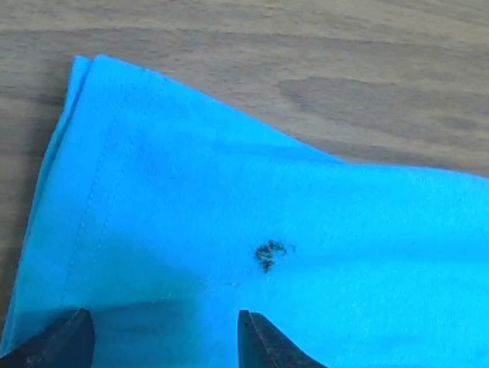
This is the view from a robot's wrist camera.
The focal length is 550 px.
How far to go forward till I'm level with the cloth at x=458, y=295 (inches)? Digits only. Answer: 1.5
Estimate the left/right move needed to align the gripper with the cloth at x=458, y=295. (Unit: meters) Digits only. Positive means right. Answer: 0.108
